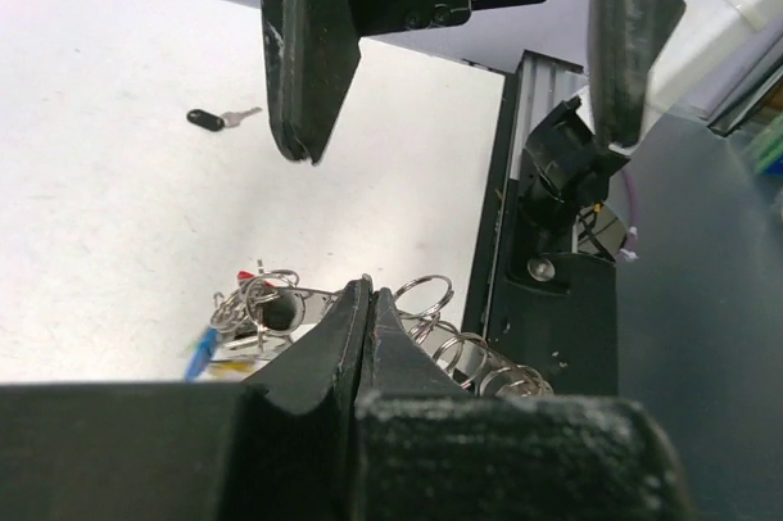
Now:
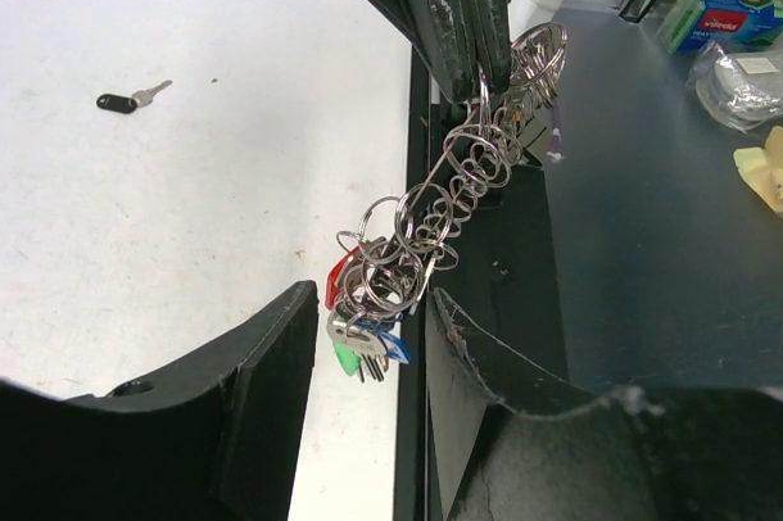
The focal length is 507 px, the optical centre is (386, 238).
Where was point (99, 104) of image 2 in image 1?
[189, 118]
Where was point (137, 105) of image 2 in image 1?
[225, 126]
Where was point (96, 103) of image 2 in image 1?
[187, 116]
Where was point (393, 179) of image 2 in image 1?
[462, 245]
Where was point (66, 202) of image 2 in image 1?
[138, 204]
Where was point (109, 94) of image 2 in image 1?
[200, 110]
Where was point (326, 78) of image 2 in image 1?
[410, 134]
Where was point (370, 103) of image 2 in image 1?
[449, 166]
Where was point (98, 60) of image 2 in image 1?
[196, 77]
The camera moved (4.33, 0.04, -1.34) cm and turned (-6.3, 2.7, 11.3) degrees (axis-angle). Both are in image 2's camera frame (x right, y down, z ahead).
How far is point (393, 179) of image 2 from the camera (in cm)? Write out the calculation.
Same point in image 1: (462, 245)
Lens distortion: small
Corrected for the turn = (462, 245) rotated by (6.3, -2.7, -11.3) degrees = (433, 177)
Disparity in x = 433 - 393 = 40 px
Pixels from centre = 433 - 386 = 47 px
Depth = (focal length * move right - pixels from centre * move ahead) / disparity = (507 * 4.33 - 47 * (-1.34)) / 40 = (2195.31 - (-62.98)) / 40 = 2258.29 / 40 = 56.5 cm
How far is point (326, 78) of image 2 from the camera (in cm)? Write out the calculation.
Same point in image 1: (410, 134)
Lens distortion: small
Corrected for the turn = (410, 134) rotated by (6.3, -2.7, -11.3) degrees = (360, 74)
Disparity in x = 360 - 326 = 34 px
Pixels from centre = 360 - 386 = -26 px
Depth = (focal length * move right - pixels from centre * move ahead) / disparity = (507 * 4.33 - (-26) * (-1.34)) / 34 = (2195.31 - 34.84) / 34 = 2160.47 / 34 = 63.5 cm
